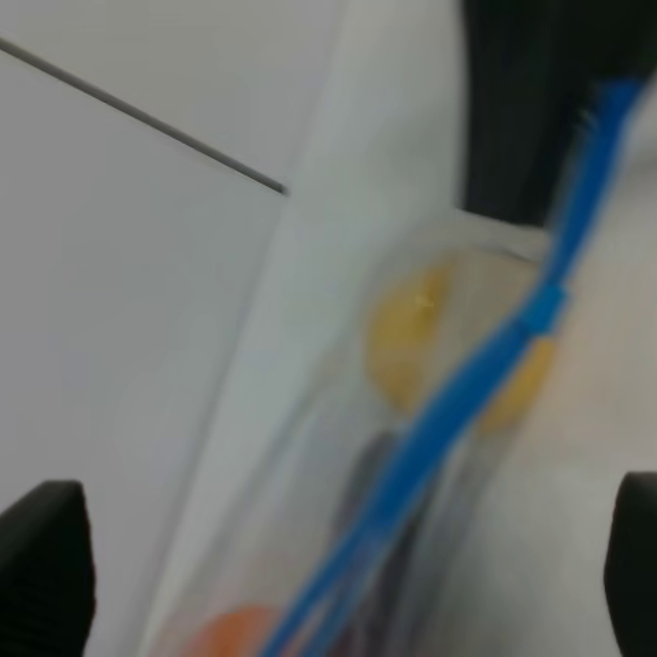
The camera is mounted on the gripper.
Input: how far is the hand from the yellow toy at (407,329) at the finger tips
(Unit: mm)
Output: 341 mm
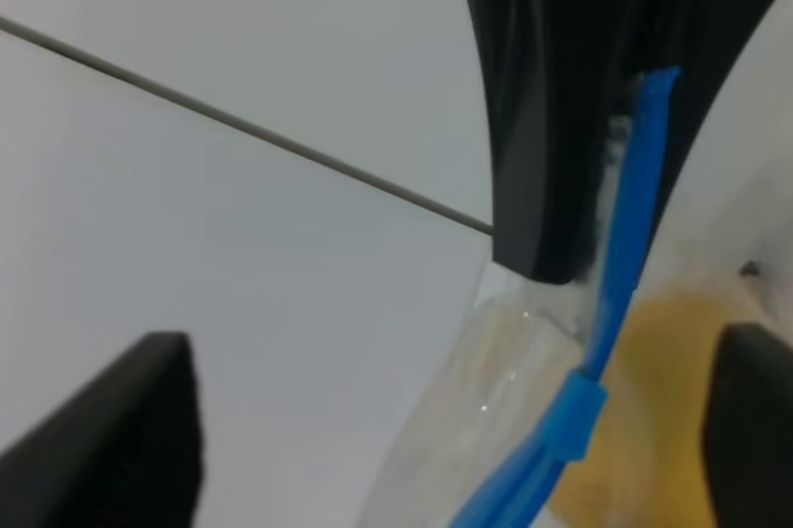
Input: how far is the hand from the blue strip at (626,225) at the finger tips
(Unit: mm)
Output: 39 mm
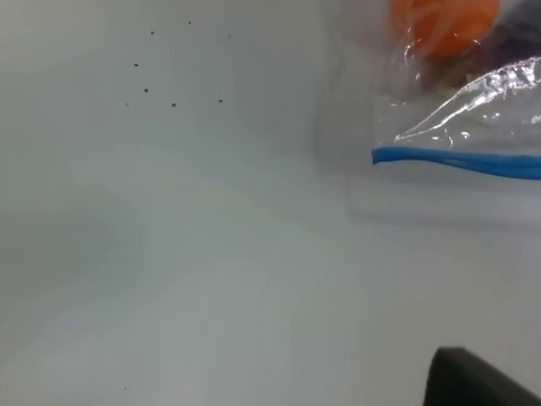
Input: how far is the hand from the bag at (487,104) at the finger tips
(Unit: mm)
Output: 413 mm
